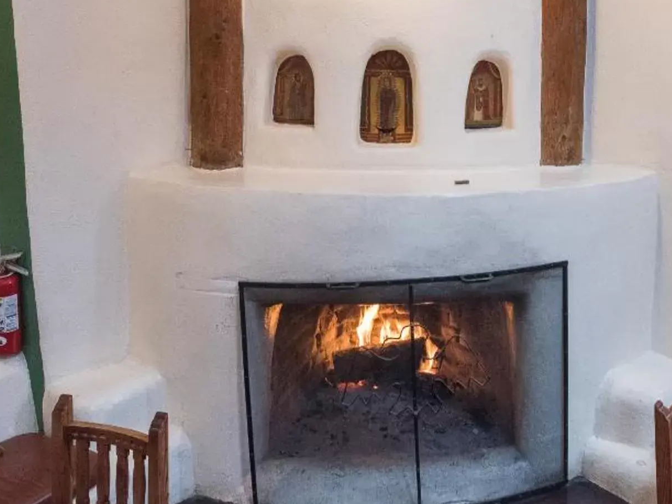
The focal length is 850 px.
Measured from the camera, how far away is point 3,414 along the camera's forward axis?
3.41 meters

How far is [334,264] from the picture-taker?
3.19m

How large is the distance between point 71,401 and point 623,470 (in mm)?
2086

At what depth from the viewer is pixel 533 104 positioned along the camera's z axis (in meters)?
3.60

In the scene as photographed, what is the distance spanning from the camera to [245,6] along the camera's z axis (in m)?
3.48

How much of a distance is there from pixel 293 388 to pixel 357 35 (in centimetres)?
146

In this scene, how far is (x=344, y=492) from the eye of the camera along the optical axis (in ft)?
10.9

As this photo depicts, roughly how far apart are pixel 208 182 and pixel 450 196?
0.94m

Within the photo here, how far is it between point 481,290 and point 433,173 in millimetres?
535

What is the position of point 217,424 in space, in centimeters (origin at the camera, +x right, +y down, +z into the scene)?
(-45, 67, 335)

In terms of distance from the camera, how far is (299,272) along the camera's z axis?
3.20 metres

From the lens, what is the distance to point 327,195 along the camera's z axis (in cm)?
314

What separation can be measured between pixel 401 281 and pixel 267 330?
0.57 meters

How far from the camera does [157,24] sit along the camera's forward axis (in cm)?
349

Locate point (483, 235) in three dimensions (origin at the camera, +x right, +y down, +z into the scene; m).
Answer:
(0.57, -0.06, 3.19)

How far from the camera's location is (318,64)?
342cm

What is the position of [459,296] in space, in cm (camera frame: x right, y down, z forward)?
(49, 17, 329)

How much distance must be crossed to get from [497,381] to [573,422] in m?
0.35
